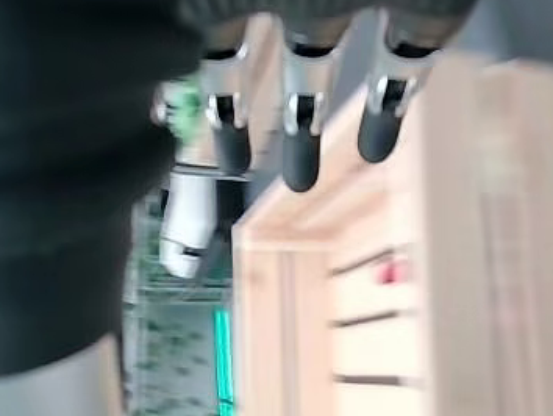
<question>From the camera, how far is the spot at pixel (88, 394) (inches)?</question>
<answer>Around 3 in</answer>
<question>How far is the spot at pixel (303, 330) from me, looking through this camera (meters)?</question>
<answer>Around 0.49 m</answer>
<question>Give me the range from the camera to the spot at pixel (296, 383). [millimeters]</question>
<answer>Around 469 mm</answer>
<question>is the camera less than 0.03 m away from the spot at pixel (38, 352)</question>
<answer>No</answer>
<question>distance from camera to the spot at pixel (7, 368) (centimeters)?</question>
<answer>Around 6 cm</answer>
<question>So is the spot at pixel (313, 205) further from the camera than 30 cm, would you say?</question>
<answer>Yes</answer>
